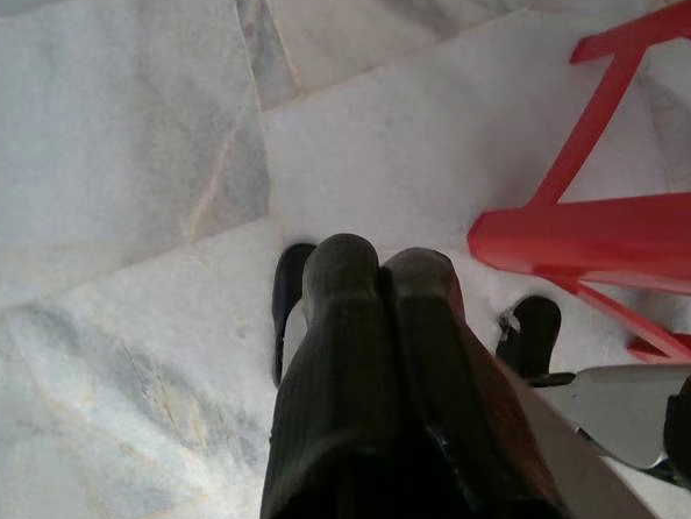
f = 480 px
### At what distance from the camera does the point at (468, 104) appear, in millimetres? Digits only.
618

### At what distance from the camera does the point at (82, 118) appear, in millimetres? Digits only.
570

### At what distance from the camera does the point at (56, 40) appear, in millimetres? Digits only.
560

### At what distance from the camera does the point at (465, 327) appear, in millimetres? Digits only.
73

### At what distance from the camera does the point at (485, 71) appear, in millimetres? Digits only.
617

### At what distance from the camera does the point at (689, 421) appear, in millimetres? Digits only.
348

